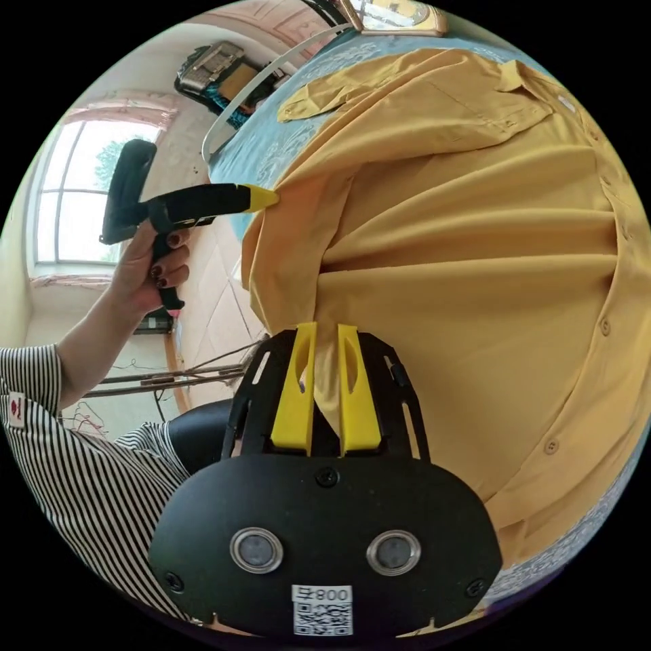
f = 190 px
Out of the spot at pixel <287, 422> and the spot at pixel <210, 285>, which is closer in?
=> The spot at pixel <287, 422> sits closer.
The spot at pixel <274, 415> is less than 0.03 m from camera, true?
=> no
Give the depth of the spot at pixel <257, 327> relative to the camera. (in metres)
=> About 1.134 m.
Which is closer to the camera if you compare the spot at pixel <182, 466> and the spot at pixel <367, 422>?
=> Pretty sure it's the spot at pixel <367, 422>.
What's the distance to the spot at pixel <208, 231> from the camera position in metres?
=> It's 1.739 m away.
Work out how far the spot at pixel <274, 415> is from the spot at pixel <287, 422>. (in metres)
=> It comes to 0.006 m.
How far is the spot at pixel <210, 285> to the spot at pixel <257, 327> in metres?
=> Straight line: 0.907 m.
